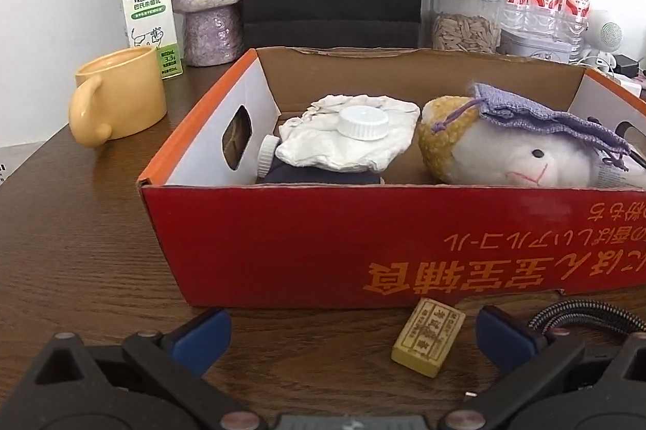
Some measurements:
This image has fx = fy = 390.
Does a 1cm opening suffice to grasp the small yellow block across its width? (Y/N)
=> N
What depth does the camera see the plush sheep at? Reply in plain English.
=> The z-distance from the camera to the plush sheep is 17.8cm.
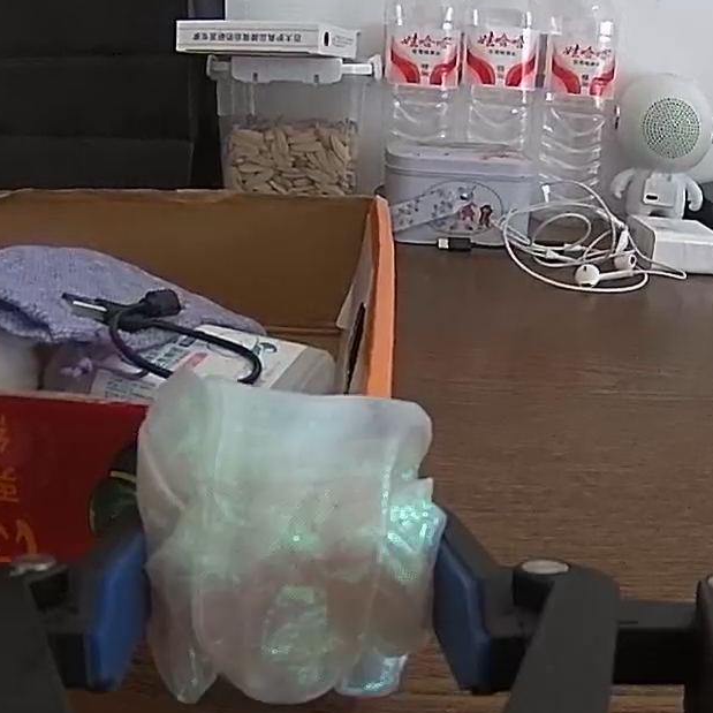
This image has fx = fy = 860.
Does a 2cm opening suffice to grasp the crumpled iridescent plastic bag across its width? (Y/N)
=> N
What depth does the camera see the crumpled iridescent plastic bag at? Reply in plain English.
=> The z-distance from the camera to the crumpled iridescent plastic bag is 11.8cm.
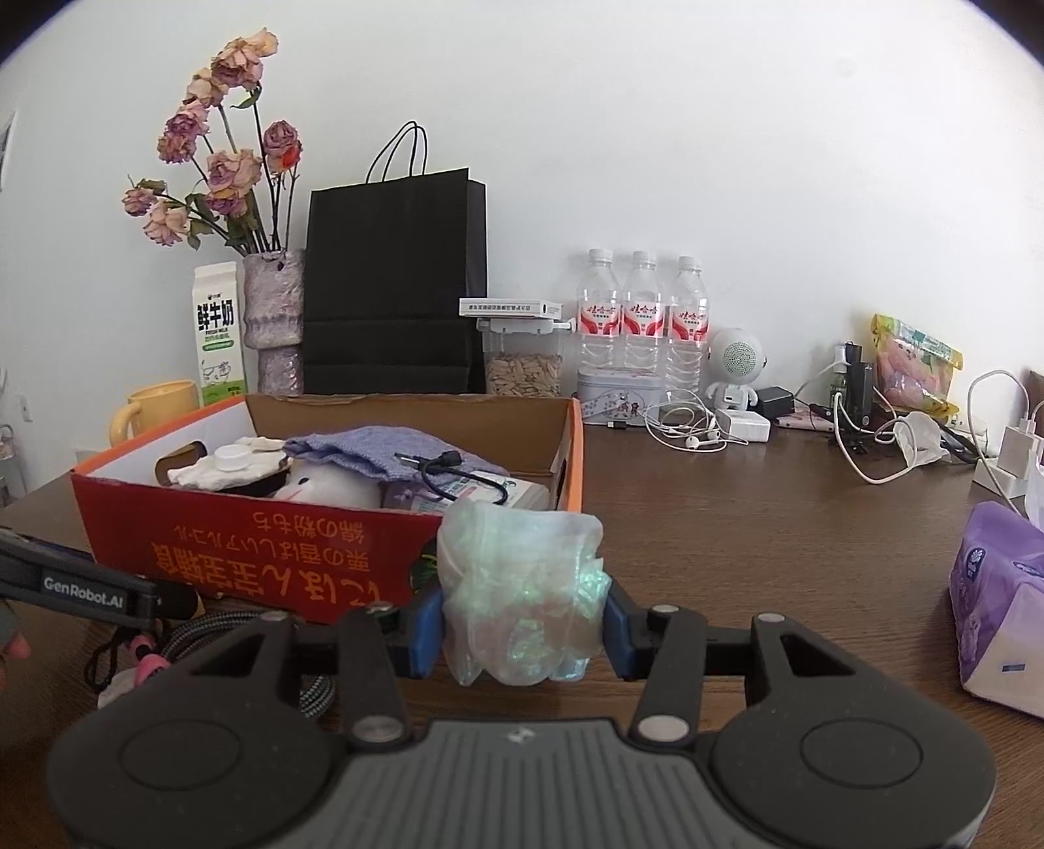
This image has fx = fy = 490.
Does a 2.6cm opening suffice to grasp the iridescent plastic bag at <522, 588> across its width? (Y/N)
=> N
What depth does the camera see the black paper bag at <399, 288> at? Reply in plain English.
=> The z-distance from the camera to the black paper bag at <399, 288> is 58.7cm.
